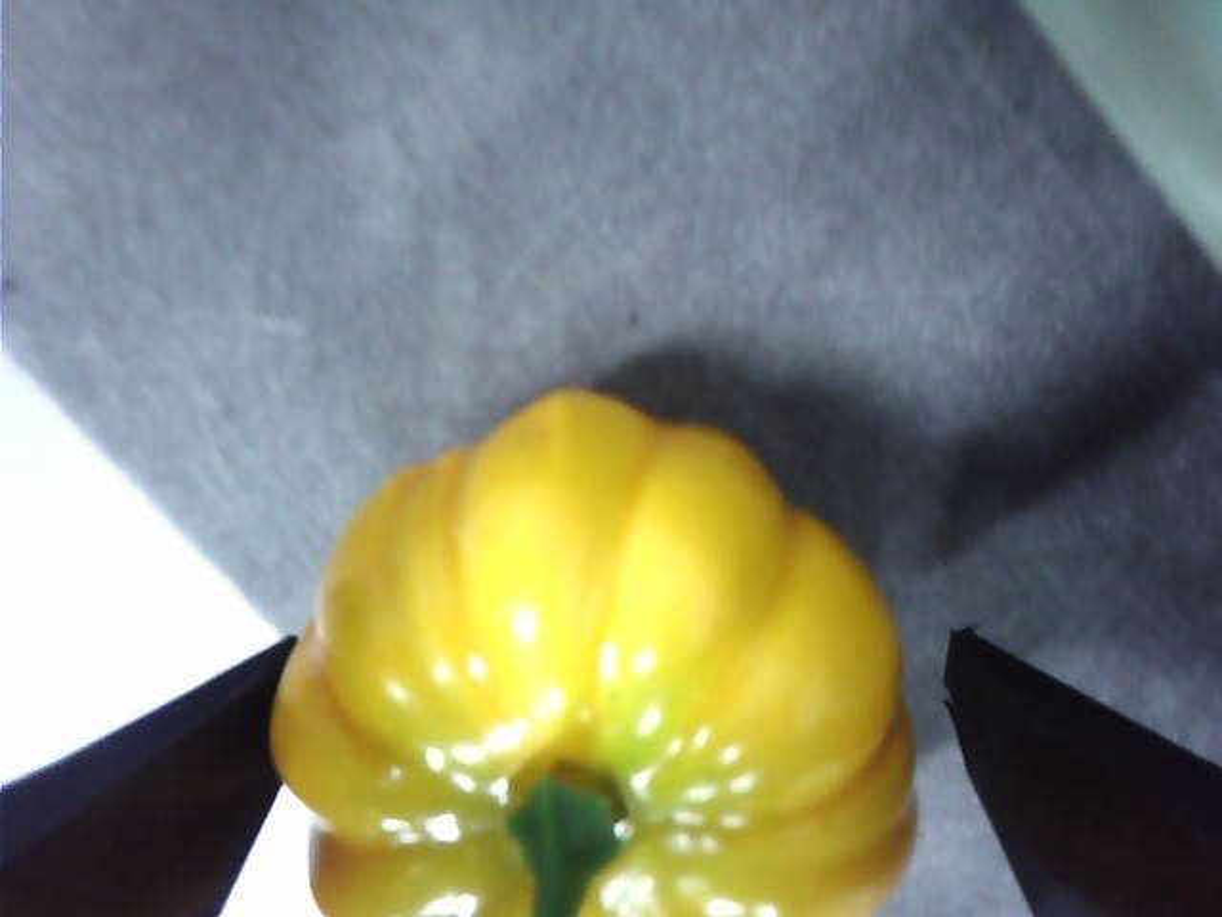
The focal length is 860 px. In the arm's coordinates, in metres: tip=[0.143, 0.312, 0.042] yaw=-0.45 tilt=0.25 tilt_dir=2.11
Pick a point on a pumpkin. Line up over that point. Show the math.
Pumpkin: at (594, 652)
Spot straight below the gripper: (633, 662)
Gap right in the image ≈ 0.002 m
Gap up in the image ≈ 0.018 m
Image right, in the arm's axes = (cos(yaw), sin(yaw)) = (cos(-0.45), sin(-0.45)) = (0.900, -0.435)
Image up, in the arm's axes = (-sin(yaw), cos(yaw)) = (0.435, 0.900)
Move = gap right × image right + gap up × image up = 0.002 × (0.900, -0.435) + 0.018 × (0.435, 0.900) = (0.010, 0.015) m
New position = tip + move = (0.143, 0.312) + (0.010, 0.015) = (0.153, 0.327) m
Distance to move = √(0.010² + 0.015²) = 0.018 m
Lined up already (within 0.02 m)? 0.018 < 0.02, so yes
